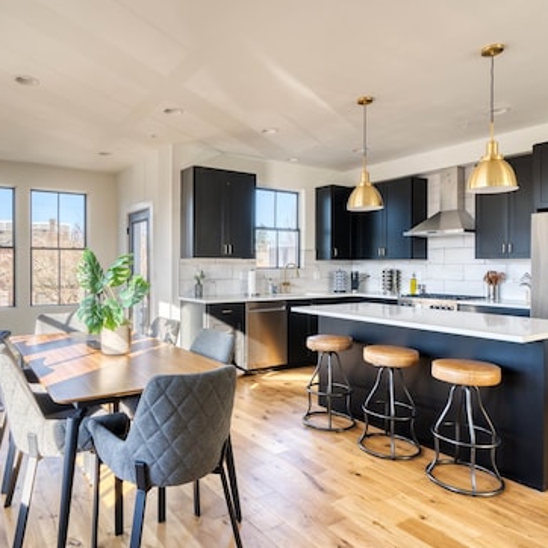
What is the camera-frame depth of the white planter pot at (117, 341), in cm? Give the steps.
Opposite edges: (99, 340), (130, 340)
Actual span across the line of sight ≈ 18.8 cm
Span in pixels = 130 - 99 = 31 px
Focal length ≈ 460 px
Distance from the camera = focal length * actual span / span in pixels = 460 * 18.8 / 31 = 279.0 cm
